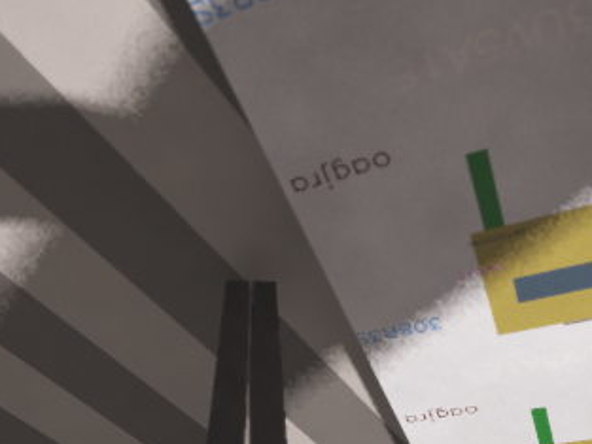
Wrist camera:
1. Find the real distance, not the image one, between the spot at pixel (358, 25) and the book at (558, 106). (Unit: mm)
40mm.
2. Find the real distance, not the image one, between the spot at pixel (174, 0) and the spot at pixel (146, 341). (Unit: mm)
104mm.
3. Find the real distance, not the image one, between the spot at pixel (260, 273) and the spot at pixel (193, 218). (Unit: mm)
24mm.
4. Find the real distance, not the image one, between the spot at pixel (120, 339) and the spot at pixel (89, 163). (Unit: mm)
64mm.
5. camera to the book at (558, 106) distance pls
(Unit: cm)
11.4cm.
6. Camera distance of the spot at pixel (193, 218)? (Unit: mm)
146mm.
